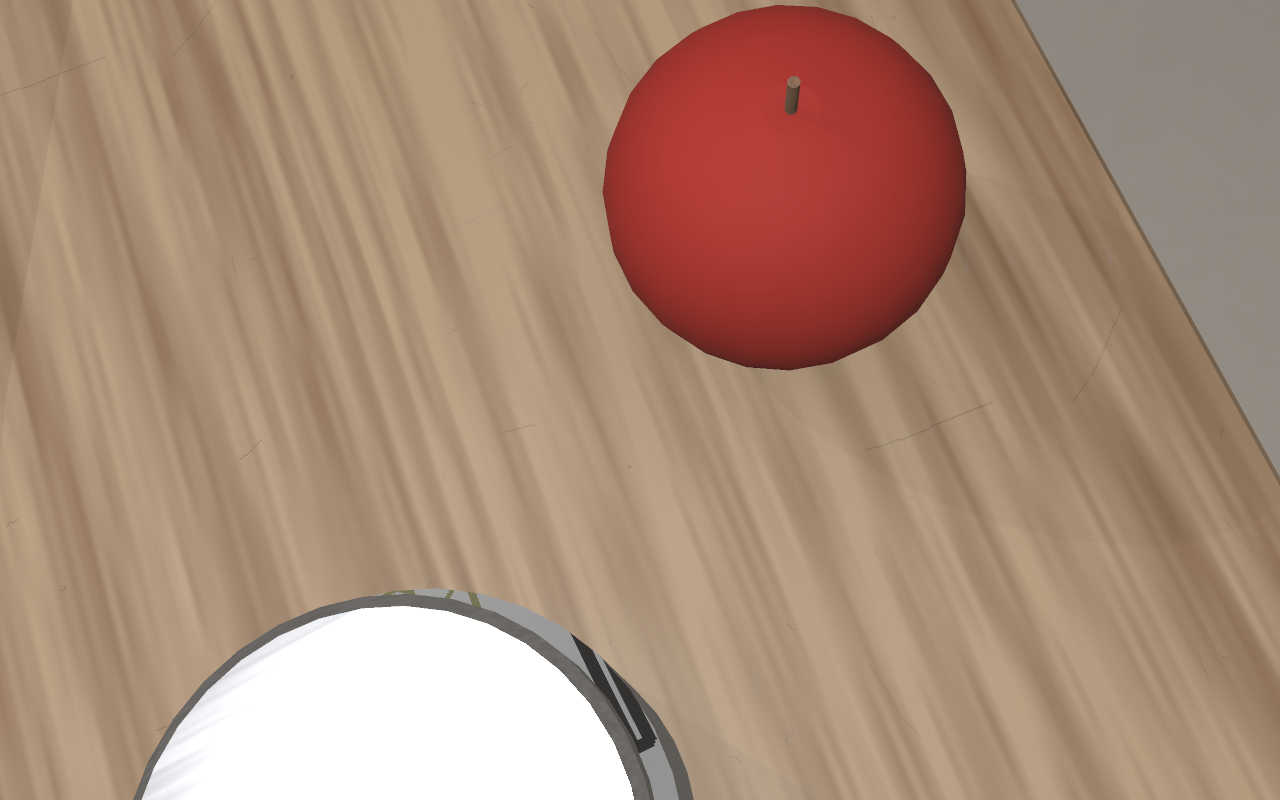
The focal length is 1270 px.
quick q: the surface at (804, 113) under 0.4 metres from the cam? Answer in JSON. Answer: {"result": true}
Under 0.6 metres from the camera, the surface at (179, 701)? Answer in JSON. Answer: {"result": true}
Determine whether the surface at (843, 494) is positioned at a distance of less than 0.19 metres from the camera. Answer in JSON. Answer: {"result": false}
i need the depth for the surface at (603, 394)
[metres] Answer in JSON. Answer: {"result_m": 0.311}
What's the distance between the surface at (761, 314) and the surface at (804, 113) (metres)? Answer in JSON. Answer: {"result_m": 0.041}
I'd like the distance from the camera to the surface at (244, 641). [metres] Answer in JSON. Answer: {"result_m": 0.299}
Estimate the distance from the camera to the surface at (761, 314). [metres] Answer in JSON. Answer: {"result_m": 0.257}
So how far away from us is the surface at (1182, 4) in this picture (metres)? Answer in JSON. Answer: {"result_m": 1.236}
